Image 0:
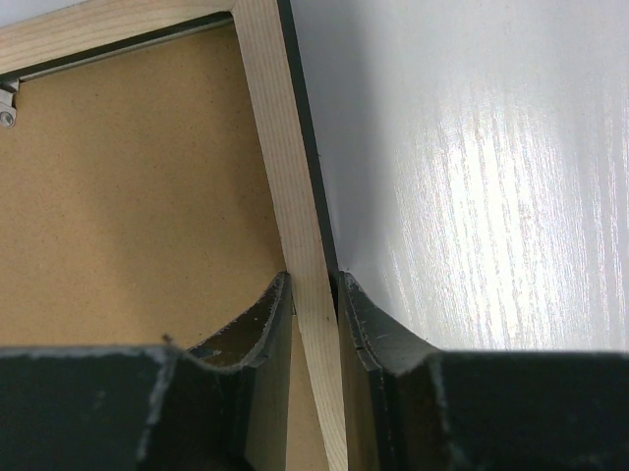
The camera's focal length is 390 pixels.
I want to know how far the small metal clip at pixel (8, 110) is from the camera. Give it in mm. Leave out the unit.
157
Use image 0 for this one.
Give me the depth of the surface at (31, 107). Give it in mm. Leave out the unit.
157
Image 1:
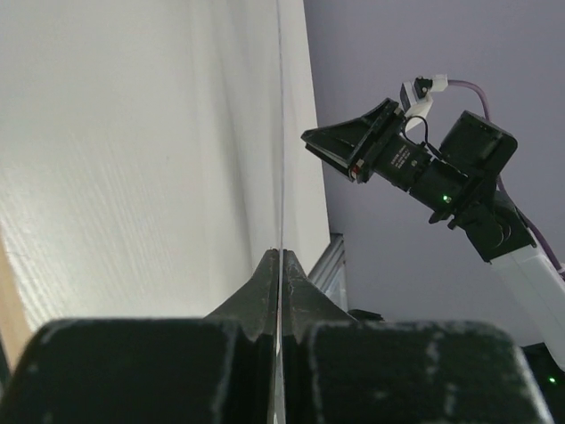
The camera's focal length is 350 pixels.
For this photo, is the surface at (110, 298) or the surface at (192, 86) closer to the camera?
surface at (110, 298)
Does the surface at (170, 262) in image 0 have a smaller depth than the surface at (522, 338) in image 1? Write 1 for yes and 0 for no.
1
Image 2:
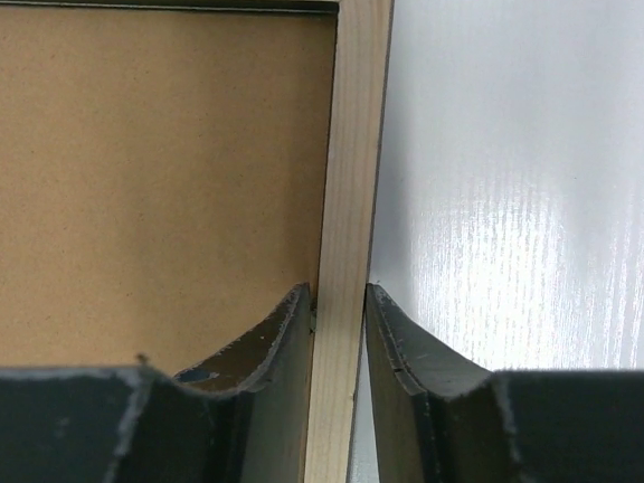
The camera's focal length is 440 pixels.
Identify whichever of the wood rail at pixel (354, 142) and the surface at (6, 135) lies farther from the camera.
surface at (6, 135)
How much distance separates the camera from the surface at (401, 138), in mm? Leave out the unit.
142
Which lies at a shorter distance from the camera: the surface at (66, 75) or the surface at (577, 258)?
surface at (577, 258)
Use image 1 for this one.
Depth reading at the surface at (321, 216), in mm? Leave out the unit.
740
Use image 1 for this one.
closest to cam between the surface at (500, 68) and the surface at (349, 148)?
surface at (349, 148)
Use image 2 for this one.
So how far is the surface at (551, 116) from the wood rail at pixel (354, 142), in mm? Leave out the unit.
62
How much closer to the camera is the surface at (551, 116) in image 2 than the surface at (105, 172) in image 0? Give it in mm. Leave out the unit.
28
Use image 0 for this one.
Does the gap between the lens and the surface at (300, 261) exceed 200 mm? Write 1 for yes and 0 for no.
0
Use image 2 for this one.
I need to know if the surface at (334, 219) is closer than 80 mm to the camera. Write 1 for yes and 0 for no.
0
